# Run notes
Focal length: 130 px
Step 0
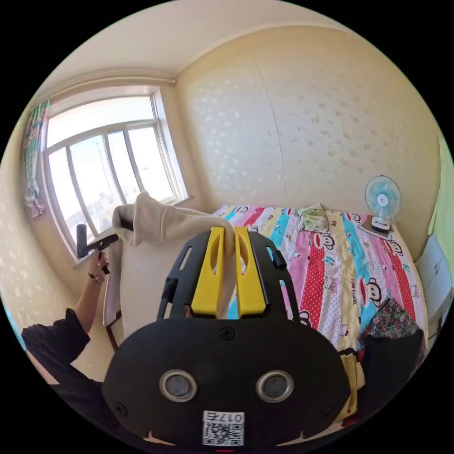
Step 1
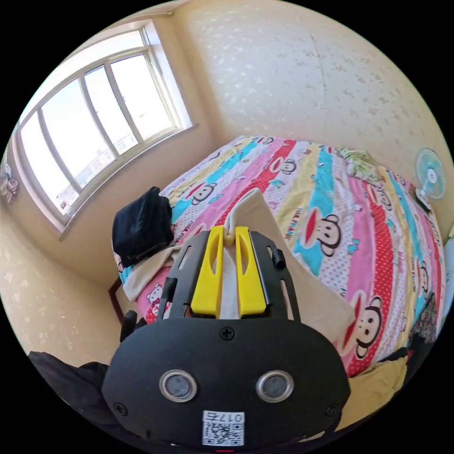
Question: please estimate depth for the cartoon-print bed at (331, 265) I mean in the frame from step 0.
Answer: 62.7 cm

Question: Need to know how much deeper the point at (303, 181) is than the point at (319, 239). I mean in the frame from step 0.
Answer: 30.7 cm

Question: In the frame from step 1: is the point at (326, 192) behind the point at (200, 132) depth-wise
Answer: Nope

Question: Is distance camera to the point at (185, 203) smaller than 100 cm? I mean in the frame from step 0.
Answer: Nope

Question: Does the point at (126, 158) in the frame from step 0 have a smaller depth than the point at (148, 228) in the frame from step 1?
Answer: Nope

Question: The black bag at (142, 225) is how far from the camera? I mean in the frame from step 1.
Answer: 44.4 cm

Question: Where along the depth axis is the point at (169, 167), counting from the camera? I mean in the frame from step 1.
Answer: 117.5 cm

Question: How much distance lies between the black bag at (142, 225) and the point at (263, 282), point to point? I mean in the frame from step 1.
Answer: 50.8 cm

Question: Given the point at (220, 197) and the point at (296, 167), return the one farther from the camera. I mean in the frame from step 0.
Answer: The point at (220, 197)

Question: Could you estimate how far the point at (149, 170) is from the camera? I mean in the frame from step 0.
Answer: 153.1 cm

